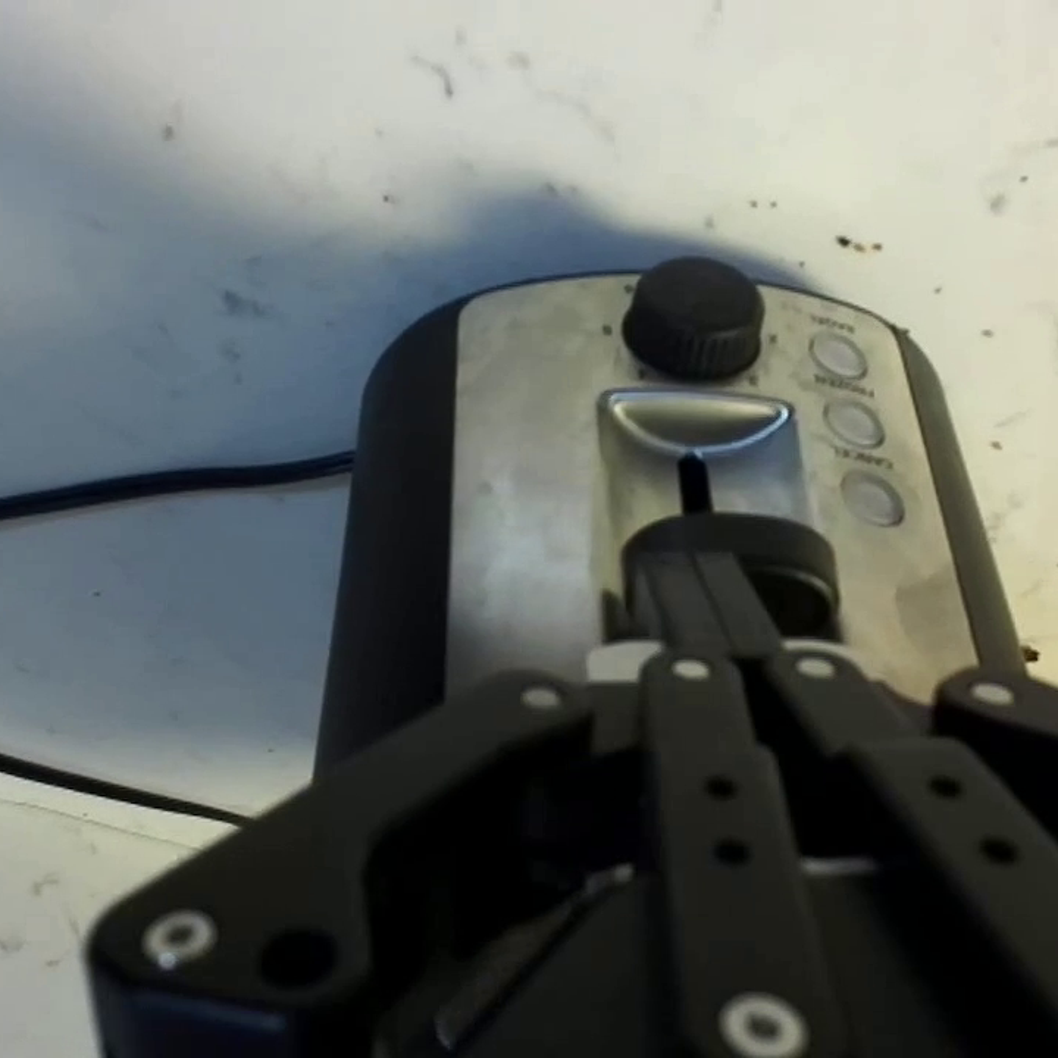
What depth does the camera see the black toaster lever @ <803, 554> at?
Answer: About 18.3 cm.
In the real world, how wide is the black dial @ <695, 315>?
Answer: About 2.8 cm.
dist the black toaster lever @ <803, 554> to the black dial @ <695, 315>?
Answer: About 5.9 cm.
